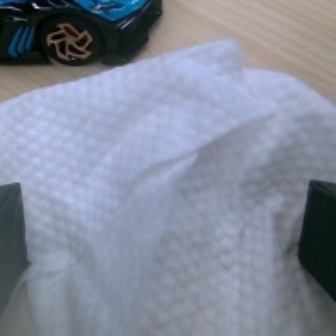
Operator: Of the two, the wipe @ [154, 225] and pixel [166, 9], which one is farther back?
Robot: pixel [166, 9]
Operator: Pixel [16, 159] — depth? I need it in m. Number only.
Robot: 0.097
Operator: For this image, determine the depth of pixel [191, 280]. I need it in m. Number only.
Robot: 0.085
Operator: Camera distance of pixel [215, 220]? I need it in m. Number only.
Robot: 0.093
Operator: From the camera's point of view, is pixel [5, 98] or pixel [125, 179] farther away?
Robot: pixel [5, 98]
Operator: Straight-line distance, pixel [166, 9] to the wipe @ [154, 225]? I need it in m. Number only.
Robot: 0.109
